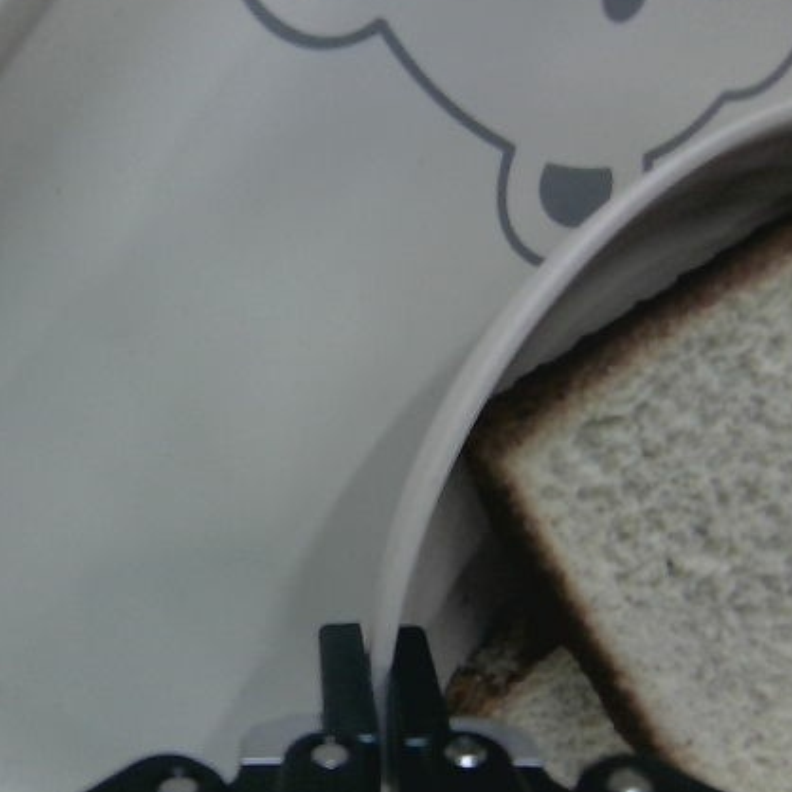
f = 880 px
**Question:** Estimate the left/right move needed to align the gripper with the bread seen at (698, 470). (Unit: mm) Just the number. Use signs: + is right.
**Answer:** +54

